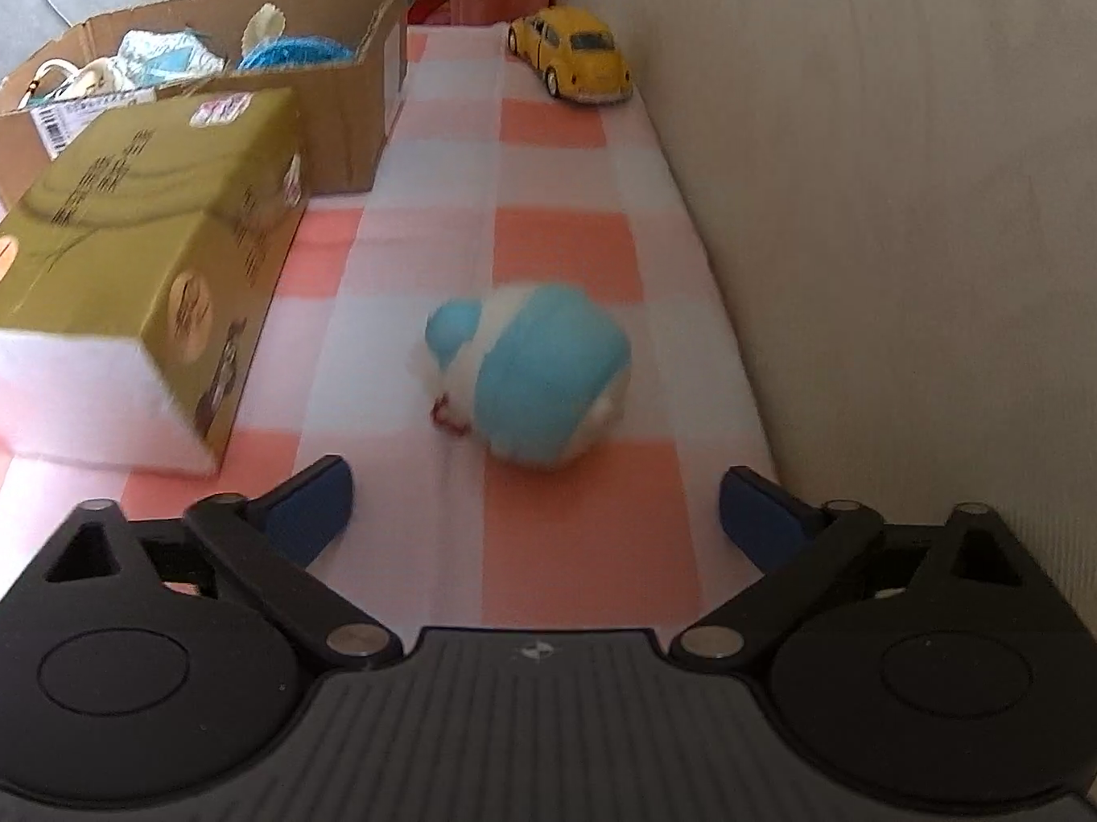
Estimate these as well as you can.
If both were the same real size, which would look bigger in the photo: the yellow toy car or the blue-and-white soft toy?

The blue-and-white soft toy.

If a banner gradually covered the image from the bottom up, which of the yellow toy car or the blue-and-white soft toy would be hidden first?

The blue-and-white soft toy.

